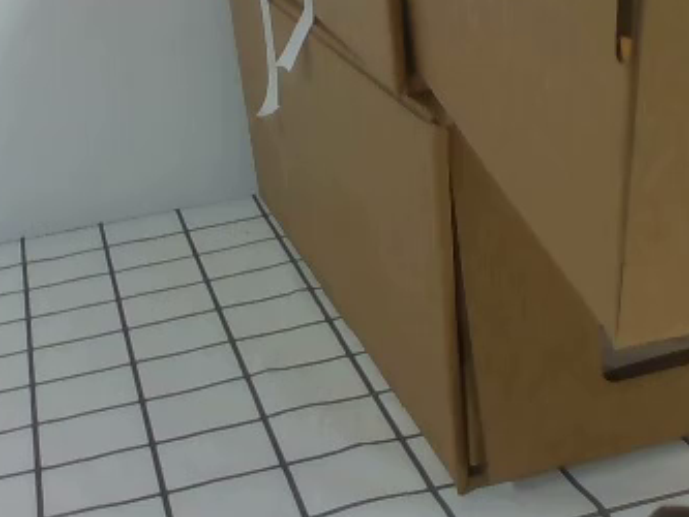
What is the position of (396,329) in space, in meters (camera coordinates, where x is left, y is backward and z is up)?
(-0.020, -0.475, -0.027)

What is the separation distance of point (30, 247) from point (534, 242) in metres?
0.400

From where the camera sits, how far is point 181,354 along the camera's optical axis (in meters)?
0.569

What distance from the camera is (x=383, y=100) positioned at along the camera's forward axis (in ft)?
1.412

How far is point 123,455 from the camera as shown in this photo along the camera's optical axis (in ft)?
1.622

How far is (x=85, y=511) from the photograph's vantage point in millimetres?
461

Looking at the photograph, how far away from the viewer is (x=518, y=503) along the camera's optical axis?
0.431 metres

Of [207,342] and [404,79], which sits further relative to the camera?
[207,342]

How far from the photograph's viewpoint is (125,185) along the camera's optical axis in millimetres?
726

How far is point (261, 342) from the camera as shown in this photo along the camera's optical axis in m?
0.570

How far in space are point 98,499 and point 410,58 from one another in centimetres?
20.1

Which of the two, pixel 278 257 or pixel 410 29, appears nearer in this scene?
pixel 410 29

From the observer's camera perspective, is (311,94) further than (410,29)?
Yes

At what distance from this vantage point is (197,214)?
731 millimetres

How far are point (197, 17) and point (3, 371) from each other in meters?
0.234

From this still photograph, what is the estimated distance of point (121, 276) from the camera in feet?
2.176

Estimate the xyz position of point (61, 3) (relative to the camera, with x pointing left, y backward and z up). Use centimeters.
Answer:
(15.2, -67.8, 13.7)

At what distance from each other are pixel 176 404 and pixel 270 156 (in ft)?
0.616

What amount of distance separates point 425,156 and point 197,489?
0.521 ft

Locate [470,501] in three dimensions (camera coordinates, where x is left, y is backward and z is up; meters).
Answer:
(-0.044, -0.436, -0.085)

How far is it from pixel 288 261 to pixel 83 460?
18.9cm
